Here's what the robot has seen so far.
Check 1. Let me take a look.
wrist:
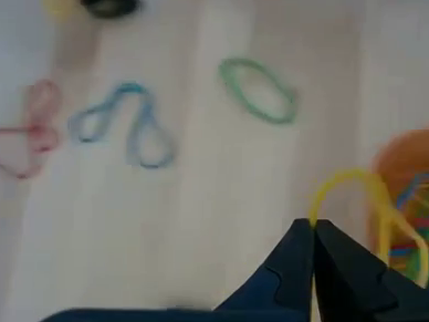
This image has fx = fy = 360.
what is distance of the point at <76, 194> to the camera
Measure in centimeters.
Approximately 32.7 cm
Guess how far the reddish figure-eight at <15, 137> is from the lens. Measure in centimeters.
Approximately 35.5 cm
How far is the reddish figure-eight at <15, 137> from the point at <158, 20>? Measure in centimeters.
Approximately 16.8 cm
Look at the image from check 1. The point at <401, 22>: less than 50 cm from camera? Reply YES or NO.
YES
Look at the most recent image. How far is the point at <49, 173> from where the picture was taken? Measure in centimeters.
Approximately 33.8 cm
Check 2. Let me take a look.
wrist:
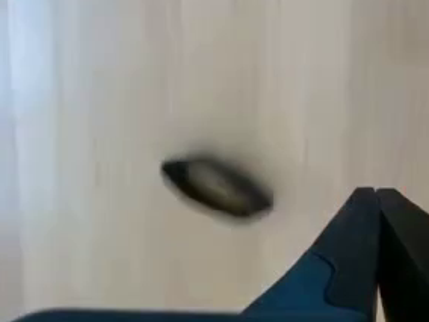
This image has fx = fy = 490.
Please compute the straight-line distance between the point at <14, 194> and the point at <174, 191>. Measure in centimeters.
Approximately 14.0 cm
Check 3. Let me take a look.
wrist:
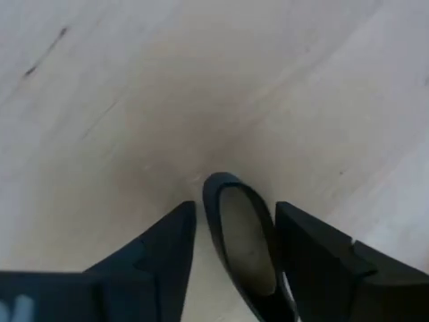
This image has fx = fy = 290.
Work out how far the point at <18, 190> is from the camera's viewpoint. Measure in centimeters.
Approximately 9.0 cm
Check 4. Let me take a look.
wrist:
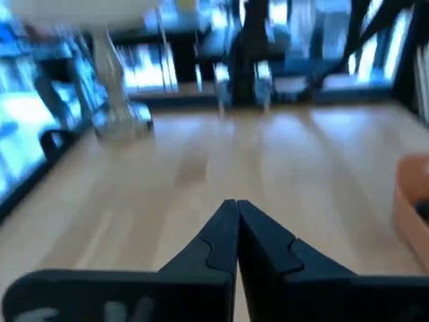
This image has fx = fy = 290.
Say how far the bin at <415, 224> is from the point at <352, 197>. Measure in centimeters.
Approximately 10.7 cm
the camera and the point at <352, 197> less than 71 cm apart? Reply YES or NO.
YES
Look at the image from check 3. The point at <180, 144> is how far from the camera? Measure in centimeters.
Approximately 9.5 cm
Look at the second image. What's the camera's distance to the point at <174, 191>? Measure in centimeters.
Approximately 28.2 cm
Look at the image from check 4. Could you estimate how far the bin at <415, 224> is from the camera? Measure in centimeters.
Approximately 30.9 cm
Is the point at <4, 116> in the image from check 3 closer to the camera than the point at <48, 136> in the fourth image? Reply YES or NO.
YES
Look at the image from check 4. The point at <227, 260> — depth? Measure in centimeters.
Approximately 6.3 cm
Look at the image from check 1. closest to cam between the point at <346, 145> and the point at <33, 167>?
The point at <346, 145>
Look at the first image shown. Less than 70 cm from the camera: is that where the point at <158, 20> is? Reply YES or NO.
YES
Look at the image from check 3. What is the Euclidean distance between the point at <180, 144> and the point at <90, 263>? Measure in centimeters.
Approximately 5.2 cm
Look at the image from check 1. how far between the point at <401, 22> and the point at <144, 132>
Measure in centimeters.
Approximately 23.6 cm
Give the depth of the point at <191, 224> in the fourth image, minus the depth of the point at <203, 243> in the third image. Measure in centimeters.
28.9 cm
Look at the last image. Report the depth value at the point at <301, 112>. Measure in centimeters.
Approximately 67.2 cm
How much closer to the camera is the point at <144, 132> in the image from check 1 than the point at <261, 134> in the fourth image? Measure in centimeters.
27.3 cm
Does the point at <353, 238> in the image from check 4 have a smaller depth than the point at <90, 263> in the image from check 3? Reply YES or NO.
NO
